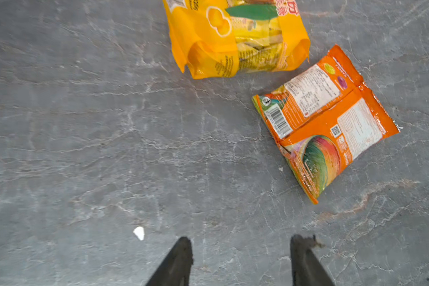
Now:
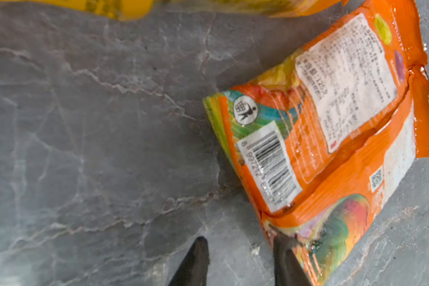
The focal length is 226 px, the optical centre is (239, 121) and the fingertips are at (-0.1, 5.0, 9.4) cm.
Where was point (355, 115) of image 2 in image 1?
[318, 103]
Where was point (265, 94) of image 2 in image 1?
[273, 95]
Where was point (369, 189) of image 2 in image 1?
[332, 135]
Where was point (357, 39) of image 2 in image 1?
[313, 73]
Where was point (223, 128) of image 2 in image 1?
[259, 106]
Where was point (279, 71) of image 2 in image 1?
[278, 88]
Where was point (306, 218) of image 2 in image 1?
[295, 141]
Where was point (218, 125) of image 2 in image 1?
[257, 106]
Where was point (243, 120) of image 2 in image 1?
[265, 104]
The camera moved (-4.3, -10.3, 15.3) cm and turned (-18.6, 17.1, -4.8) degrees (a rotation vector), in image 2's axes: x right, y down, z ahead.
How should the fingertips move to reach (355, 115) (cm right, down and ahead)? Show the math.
In image 1: (318, 103)
Lens distortion: small
Corrected for the turn = (318, 103) rotated by (18.6, -17.1, 4.8) degrees = (255, 32)
Disparity in x = 255 - 355 = -100 px
Pixels from centre = 255 - 239 = 16 px
Depth = (focal length * move right - pixels from centre * move ahead) / disparity = (226 * (-4.3) - 16 * 15.3) / (-100) = (-971.8 - 244.8) / (-100) = -1216.6 / (-100) = 12.2 cm
Right of the camera = (x - centre x) * depth / focal length = (355 - 239) * 12.2 / 226 = 6.3 cm
Down from the camera = (y - centre y) * depth / focal length = (115 - 121) * 12.2 / 226 = -0.3 cm
Offset = (right, down, depth) - fingertips = (6.3, -0.3, 12.2) - (-0.1, 5.0, 9.4) = (6.4, -5.3, 2.8) cm
Would closing now pinch that exact spot? no
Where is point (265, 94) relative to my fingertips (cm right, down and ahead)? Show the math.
In image 1: (273, 95)
Lens distortion: small
Corrected for the turn = (273, 95) rotated by (18.6, -17.1, 4.8) degrees = (210, 15)
Disparity in y = 15 - 94 = -79 px
Pixels from centre = 15 - 121 = -106 px
Depth = (focal length * move down - pixels from centre * move ahead) / disparity = (226 * (-10.3) - (-106) * 15.3) / (-79) = (-2327.8 - (-1621.8)) / (-79) = -706 / (-79) = 8.9 cm
Right of the camera = (x - centre x) * depth / focal length = (265 - 239) * 8.9 / 226 = 1.0 cm
Down from the camera = (y - centre y) * depth / focal length = (94 - 121) * 8.9 / 226 = -1.1 cm
Offset = (right, down, depth) - fingertips = (1.0, -1.1, 8.9) - (-0.1, 5.0, 9.4) = (1.1, -6.1, -0.5) cm
Would closing now pinch that exact spot? no
